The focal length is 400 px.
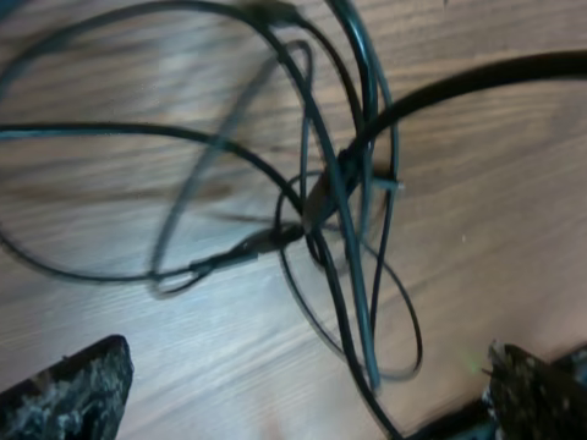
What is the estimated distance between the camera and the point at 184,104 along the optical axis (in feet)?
0.673

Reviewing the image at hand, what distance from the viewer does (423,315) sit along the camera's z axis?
0.339 meters

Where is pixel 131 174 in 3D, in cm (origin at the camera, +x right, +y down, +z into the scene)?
(-8.4, -2.4, 21.1)

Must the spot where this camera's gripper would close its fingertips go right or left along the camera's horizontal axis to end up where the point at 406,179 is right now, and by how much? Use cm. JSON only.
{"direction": "right", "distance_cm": 7.4}

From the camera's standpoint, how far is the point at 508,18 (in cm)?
24.5

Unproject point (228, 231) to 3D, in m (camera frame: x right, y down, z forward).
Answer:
(-0.039, 0.007, 0.243)

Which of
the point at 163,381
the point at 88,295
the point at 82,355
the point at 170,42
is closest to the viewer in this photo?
the point at 82,355

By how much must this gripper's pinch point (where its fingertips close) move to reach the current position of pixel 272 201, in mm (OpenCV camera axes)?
(-17, -45, 149)

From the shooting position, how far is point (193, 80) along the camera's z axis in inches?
7.94

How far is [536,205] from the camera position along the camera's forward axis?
1.081ft

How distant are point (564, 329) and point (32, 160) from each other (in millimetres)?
521

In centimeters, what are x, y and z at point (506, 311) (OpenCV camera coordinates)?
(21.1, 9.0, 37.9)

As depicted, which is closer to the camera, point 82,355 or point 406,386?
point 82,355

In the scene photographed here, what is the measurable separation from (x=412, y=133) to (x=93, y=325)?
23.0 centimetres

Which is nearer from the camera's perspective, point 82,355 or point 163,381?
point 82,355

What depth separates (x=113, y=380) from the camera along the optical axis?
9.0 centimetres

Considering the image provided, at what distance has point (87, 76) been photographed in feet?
0.612

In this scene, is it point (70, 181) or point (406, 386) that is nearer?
point (70, 181)

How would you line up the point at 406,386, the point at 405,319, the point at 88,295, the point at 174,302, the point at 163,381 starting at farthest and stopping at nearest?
the point at 406,386, the point at 405,319, the point at 163,381, the point at 174,302, the point at 88,295

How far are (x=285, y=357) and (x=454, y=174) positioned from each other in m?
0.186

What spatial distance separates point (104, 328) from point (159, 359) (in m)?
0.043

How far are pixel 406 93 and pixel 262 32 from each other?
0.097 meters

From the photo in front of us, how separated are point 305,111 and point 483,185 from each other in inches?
6.33

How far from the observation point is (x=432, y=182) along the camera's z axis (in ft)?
0.920

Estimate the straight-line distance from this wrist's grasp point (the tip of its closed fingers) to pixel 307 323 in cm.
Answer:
20.6

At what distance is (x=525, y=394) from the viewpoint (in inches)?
3.06

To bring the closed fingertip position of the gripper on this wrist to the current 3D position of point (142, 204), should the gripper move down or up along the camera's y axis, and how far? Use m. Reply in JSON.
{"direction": "up", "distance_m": 0.042}
